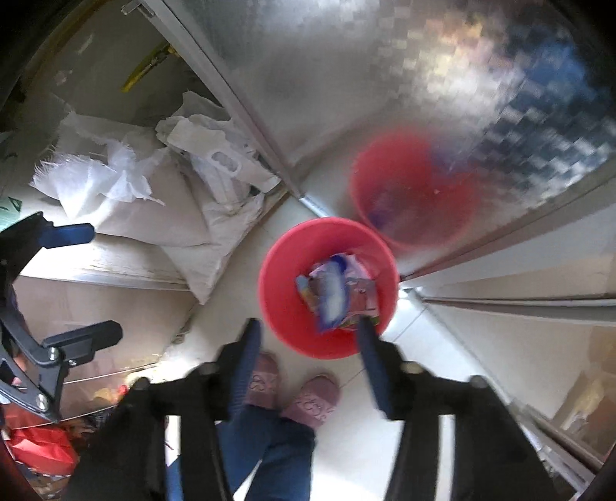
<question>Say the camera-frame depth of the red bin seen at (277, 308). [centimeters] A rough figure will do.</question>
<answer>40 centimeters</answer>
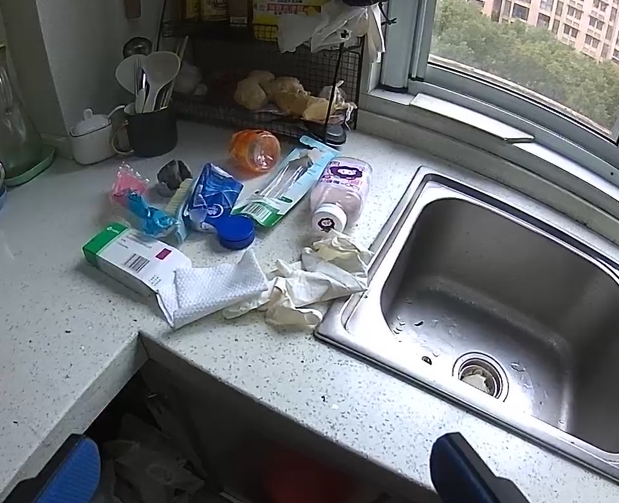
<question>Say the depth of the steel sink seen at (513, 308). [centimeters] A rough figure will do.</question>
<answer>63 centimeters</answer>
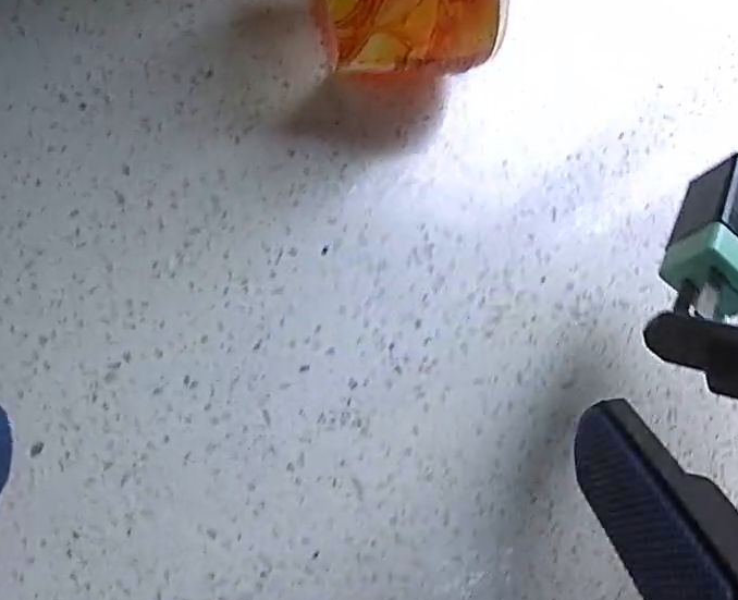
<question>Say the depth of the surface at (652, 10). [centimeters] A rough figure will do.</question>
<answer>29 centimeters</answer>
